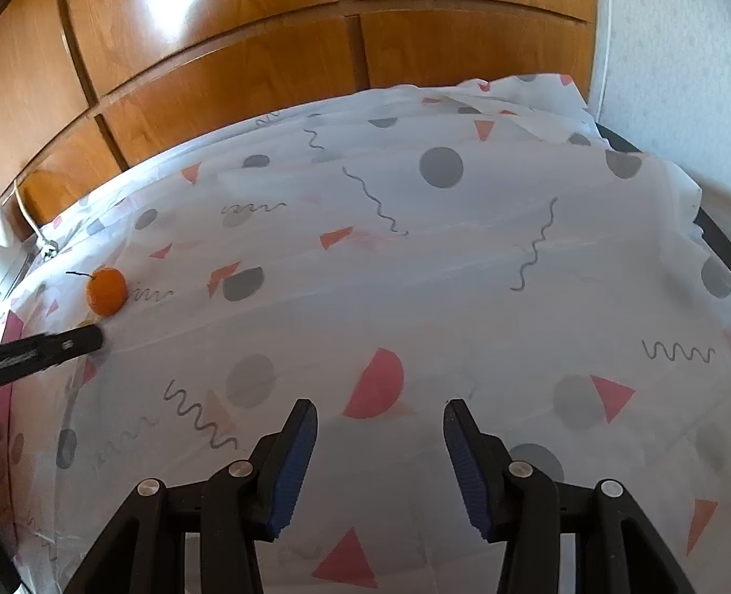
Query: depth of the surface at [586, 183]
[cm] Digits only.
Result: 17.2
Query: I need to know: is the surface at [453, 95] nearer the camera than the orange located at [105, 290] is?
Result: No
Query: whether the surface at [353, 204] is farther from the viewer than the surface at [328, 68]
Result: No
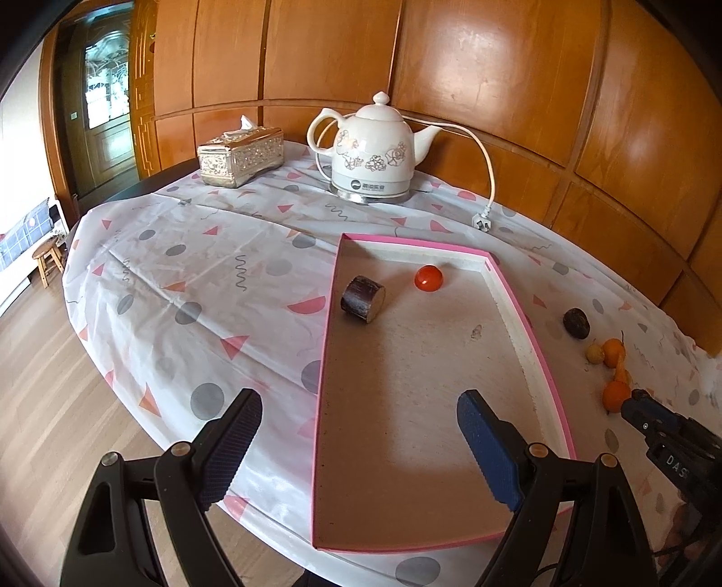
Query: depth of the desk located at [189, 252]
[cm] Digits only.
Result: 30.9
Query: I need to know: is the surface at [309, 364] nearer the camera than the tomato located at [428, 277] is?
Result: Yes
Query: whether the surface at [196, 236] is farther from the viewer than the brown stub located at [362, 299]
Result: Yes
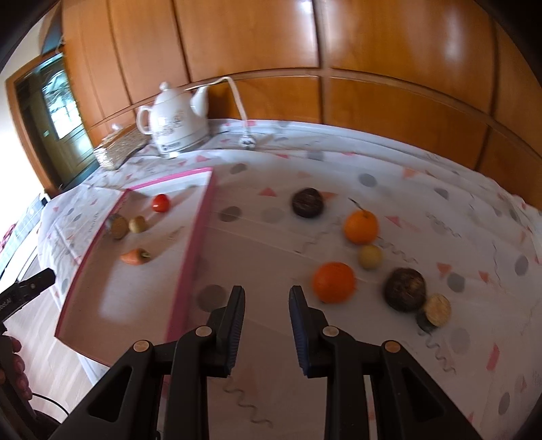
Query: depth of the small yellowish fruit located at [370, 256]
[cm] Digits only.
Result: 18.9
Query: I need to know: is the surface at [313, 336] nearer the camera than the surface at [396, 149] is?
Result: Yes
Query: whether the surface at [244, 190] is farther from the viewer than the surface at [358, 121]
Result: No
